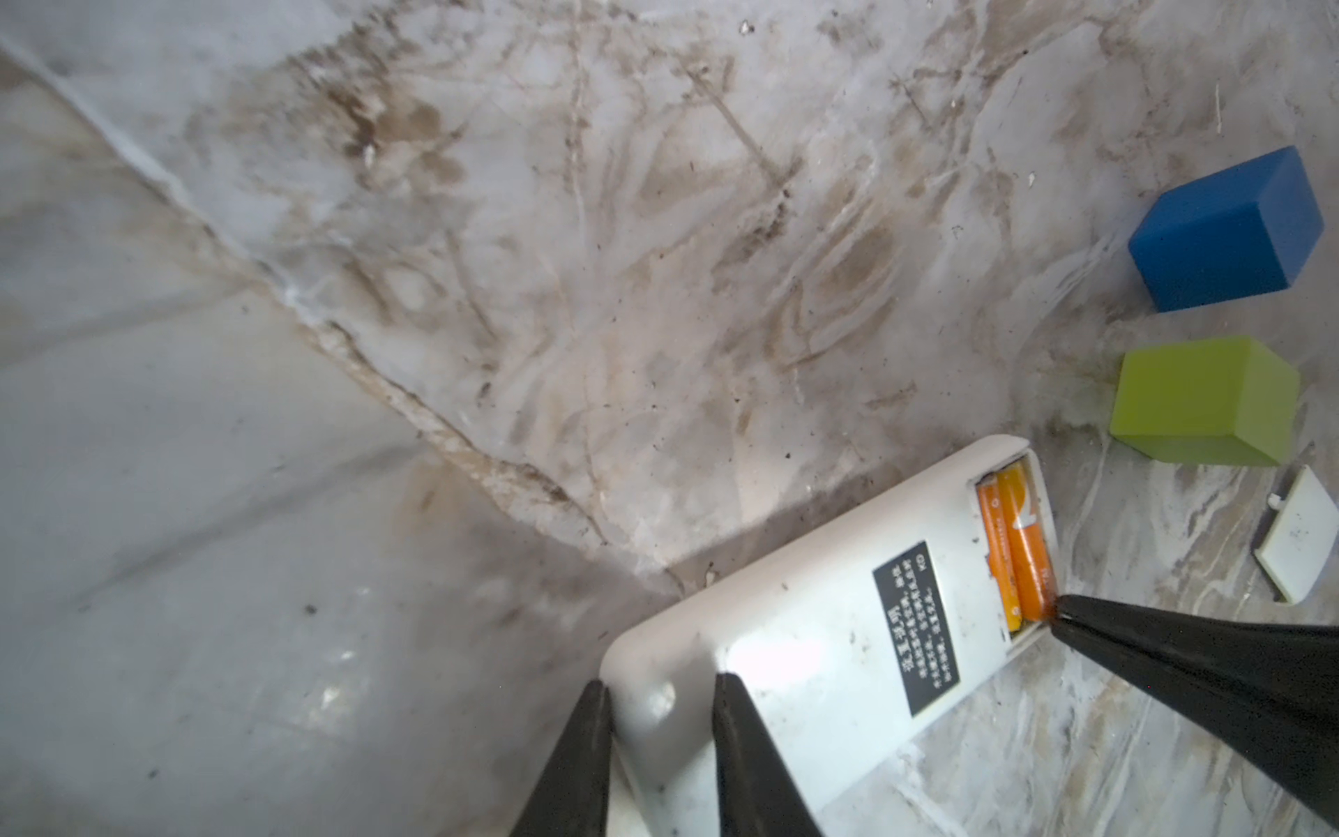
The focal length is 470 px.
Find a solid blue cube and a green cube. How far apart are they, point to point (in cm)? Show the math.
Solid blue cube: at (1211, 248), depth ≈ 14.9 cm
Green cube: at (1206, 396), depth ≈ 14.2 cm
Gap across the image ≈ 4.5 cm
Depth gap = 14.9 - 14.2 = 0.7 cm
Straight-line distance = sqrt(gap across the image^2 + depth gap^2) = sqrt(4.5^2 + 0.7^2) = 4.6 cm
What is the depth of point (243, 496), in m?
0.086
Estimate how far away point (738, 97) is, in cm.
11.6
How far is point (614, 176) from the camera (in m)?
0.106
